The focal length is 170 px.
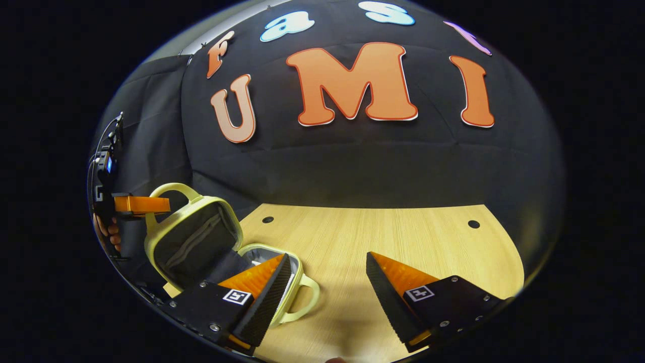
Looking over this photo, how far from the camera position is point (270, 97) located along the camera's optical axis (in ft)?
1.55

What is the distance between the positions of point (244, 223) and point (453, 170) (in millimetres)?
891

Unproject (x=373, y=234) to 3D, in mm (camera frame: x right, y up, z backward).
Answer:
(166, -183, -506)

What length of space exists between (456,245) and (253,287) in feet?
1.81

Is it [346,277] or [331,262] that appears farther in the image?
[331,262]

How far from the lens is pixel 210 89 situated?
51.4 cm

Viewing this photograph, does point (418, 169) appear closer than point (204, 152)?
Yes

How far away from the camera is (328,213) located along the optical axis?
0.67 metres

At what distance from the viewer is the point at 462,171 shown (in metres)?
0.42

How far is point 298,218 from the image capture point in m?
0.66

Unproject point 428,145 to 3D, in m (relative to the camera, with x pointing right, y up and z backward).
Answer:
(0.323, 0.141, -0.417)

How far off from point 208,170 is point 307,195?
601mm

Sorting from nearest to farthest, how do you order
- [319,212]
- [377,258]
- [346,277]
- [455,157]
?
[377,258], [346,277], [455,157], [319,212]

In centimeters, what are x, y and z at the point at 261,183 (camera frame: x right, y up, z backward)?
(-29.1, 1.1, -71.5)

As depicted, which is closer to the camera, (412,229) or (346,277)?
(346,277)

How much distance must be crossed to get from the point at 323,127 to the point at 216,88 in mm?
597

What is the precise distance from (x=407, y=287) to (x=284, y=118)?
57.7cm

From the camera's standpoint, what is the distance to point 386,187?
1.837ft

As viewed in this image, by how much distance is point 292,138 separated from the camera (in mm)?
542

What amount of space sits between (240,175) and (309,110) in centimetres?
49.0

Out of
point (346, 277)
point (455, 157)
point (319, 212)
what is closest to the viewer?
point (346, 277)

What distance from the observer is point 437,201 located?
0.53 meters

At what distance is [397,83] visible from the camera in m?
0.34
